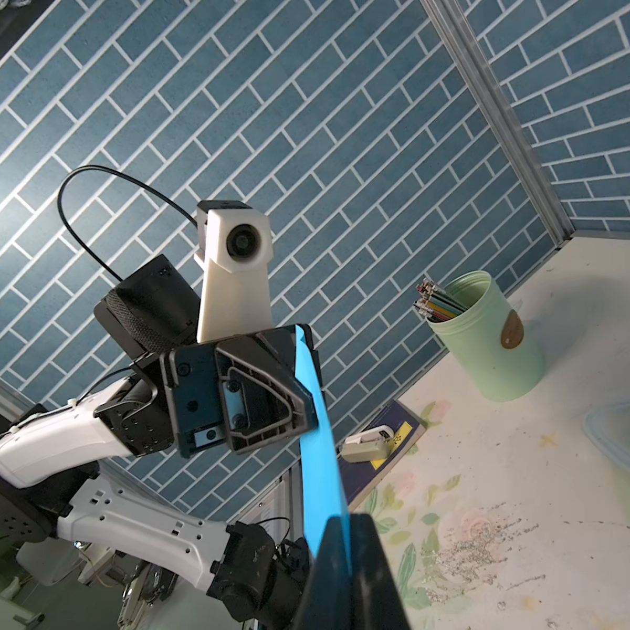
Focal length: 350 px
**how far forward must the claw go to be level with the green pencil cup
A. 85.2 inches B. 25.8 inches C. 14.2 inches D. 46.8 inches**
C.

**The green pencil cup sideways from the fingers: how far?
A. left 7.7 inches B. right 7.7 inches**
B.

